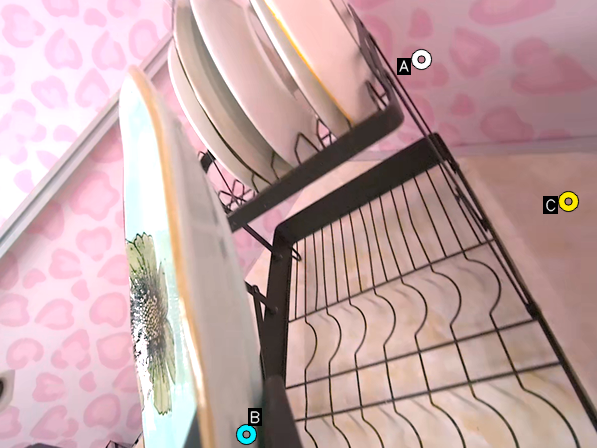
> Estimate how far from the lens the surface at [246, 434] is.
About 2.9 inches
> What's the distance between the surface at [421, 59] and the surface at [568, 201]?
About 9.0 inches
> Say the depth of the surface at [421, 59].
About 18.9 inches
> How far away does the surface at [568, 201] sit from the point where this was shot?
About 15.8 inches
